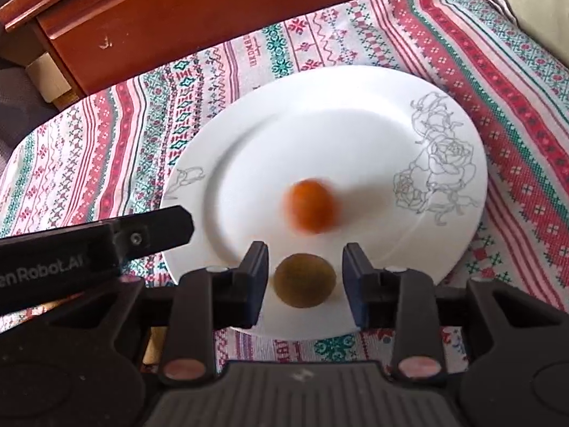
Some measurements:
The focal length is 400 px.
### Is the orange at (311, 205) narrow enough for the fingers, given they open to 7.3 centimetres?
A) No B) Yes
B)

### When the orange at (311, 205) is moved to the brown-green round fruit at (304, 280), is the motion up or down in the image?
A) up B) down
B)

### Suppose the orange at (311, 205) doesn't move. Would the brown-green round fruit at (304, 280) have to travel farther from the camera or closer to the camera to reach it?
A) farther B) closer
A)

